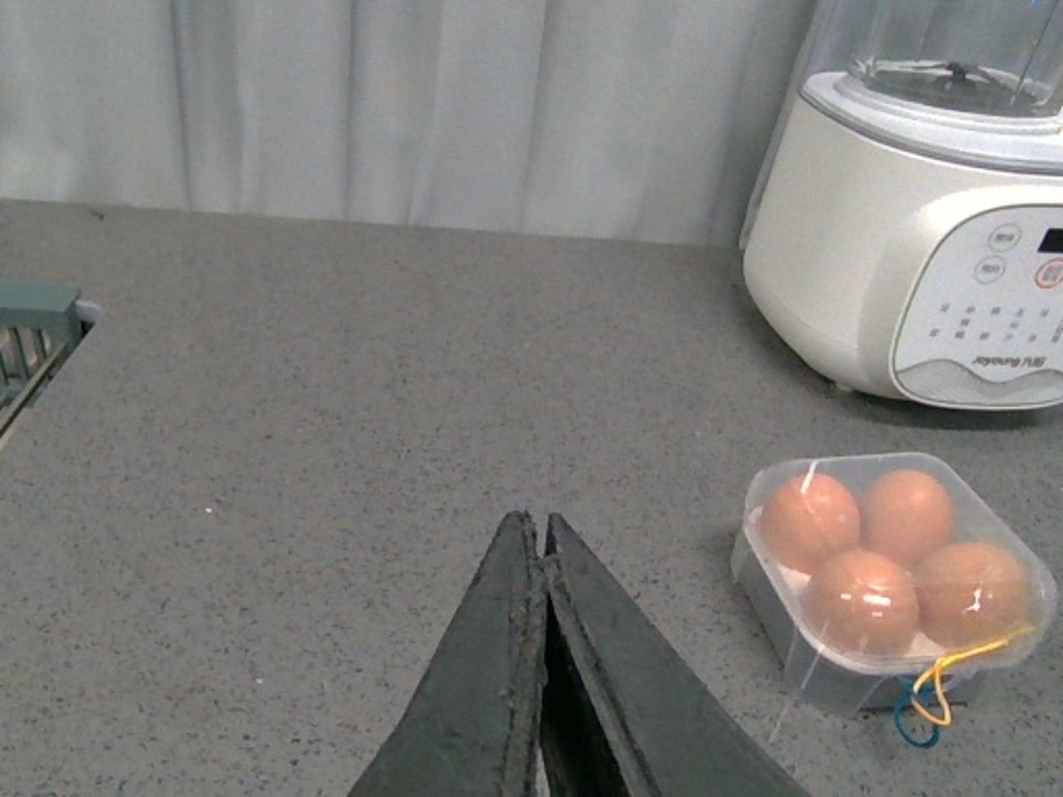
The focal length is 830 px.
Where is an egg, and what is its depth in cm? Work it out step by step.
Location: (808, 519)
Opposite edges: (766, 545), (850, 496)
Span in pixels = √((850 - 766)² + (545 - 496)²) = 97 px
Physical span ≈ 4.2 cm
Depth = focal length · physical span / span in pixels = 830 · 4.2 / 97 = 35.9 cm
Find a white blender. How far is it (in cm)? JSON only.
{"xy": [929, 250], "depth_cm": 45.2}
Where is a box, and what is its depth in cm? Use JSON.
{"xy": [966, 588], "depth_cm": 31.6}
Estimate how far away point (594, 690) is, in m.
0.071
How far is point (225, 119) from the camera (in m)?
0.698
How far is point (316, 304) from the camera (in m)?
0.612
